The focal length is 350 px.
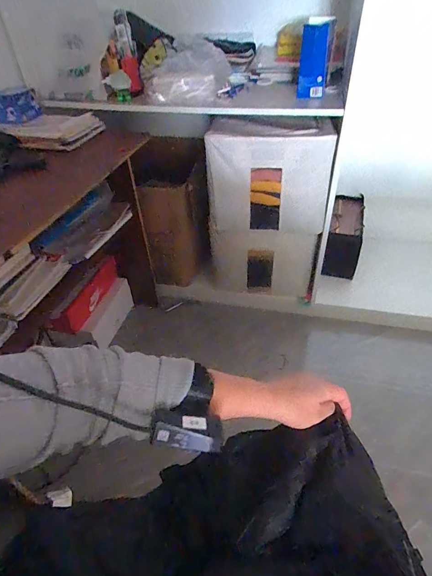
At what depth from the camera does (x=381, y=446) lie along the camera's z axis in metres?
1.039

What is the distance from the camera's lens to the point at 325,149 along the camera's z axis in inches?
40.47

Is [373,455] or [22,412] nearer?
[22,412]

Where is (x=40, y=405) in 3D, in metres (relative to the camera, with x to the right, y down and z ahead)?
(-0.142, 0.095, 0.281)

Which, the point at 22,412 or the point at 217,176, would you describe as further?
the point at 217,176

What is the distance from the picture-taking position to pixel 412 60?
1.072 metres

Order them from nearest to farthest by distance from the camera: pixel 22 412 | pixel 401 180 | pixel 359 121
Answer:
1. pixel 22 412
2. pixel 359 121
3. pixel 401 180

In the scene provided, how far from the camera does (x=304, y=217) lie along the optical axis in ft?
3.894

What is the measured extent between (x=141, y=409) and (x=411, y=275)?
1639mm

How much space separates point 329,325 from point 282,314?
0.194 meters

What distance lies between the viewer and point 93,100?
1.054 m

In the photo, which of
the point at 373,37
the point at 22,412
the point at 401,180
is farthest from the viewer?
the point at 401,180

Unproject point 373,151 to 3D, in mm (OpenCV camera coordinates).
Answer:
(641, -555, 1422)

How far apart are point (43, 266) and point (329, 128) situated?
2.795 ft

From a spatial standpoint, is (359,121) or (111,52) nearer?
(111,52)

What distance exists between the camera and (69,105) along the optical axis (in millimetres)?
1087

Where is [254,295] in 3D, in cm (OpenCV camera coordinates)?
(15.8, 2.9, 144.7)

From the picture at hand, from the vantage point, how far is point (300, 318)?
1.455 meters

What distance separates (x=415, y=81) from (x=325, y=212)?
52.6 centimetres

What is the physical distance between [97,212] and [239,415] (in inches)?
34.74

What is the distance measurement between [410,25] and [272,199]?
58.5 cm

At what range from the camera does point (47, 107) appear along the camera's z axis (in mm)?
1032

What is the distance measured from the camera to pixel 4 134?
930 mm
